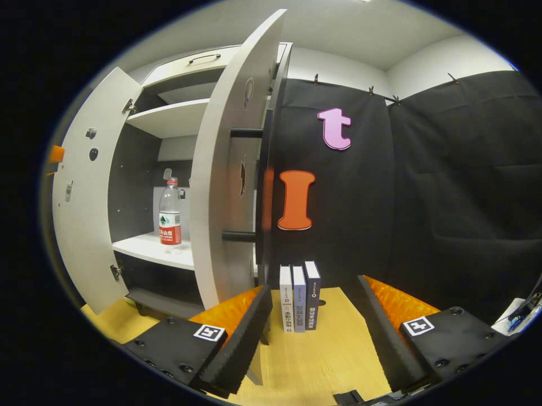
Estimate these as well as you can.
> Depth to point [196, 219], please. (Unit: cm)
10.8 centimeters
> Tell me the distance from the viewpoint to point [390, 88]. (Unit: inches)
35.9 inches
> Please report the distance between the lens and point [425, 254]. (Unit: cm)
58.1 centimeters
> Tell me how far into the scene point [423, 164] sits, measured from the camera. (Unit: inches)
24.5 inches
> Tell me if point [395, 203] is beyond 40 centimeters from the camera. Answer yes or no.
yes
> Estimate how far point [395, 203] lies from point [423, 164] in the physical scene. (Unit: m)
0.283 meters
